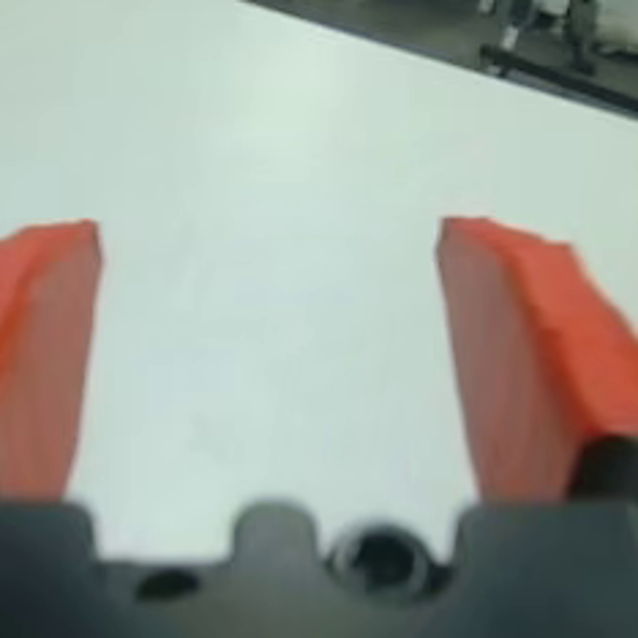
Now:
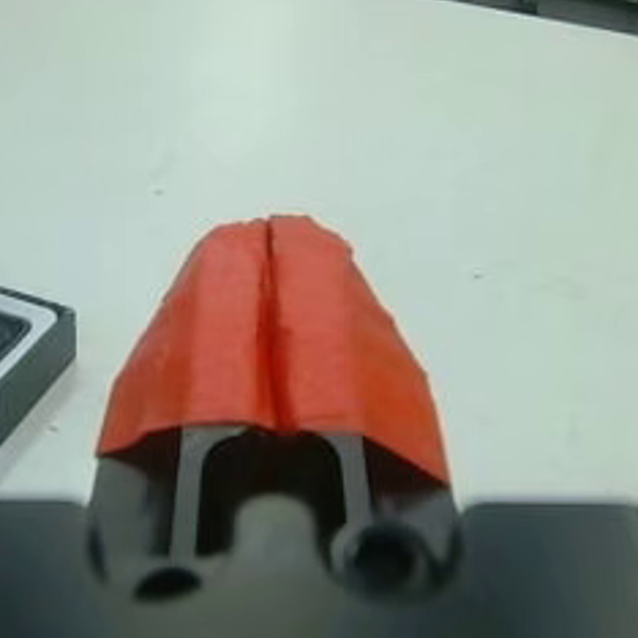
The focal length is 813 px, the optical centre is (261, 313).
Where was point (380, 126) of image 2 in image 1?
[410, 220]
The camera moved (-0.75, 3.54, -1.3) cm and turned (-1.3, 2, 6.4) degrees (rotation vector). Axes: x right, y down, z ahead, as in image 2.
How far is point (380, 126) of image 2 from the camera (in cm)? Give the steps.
Match in image 1: (410, 220)
Lens distortion: small
Corrected for the turn = (410, 220) rotated by (1.3, -2, -6.4) degrees = (369, 187)
Parallax in y = 187 − 126 = 61 px
Pixels from centre = 187 − 313 = -126 px
Depth = (focal length × move down − pixels from centre × move ahead) / parallax = (813 × 3.54 − (-126) × (-1.3)) / 61 = (2878.02 − 163.8) / 61 = 2714.22 / 61 = 44.5 cm
